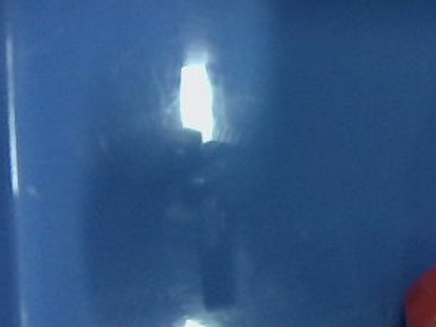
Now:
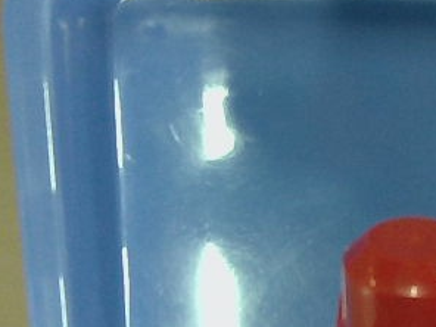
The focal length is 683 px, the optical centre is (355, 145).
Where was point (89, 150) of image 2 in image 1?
out of view
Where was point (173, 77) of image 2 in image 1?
[105, 62]
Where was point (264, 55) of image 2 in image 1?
[256, 32]
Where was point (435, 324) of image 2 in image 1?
moved
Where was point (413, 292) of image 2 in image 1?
moved
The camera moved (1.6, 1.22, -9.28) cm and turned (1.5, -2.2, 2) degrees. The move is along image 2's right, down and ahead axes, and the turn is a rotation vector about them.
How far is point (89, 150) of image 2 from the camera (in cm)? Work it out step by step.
In image 1: out of view, so can't triangulate
Depth ~ 24.1 cm
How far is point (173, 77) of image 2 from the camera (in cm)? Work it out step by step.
In image 1: (105, 62)
Lens distortion: small
With the camera's turn undone = (105, 62) rotated by (-1.5, 2.2, -2) degrees = (133, 89)
Shift in x = 133 - 173 = -40 px
Pixels from centre = 133 - 355 = -222 px
Depth = (focal length * move right - pixels from centre * move ahead) / shift = (683 * 1.6 - (-222) * (-9.28)) / (-40) = (1092.8 - 2060.16) / (-40) = -967.36 / (-40) = 24.2 cm
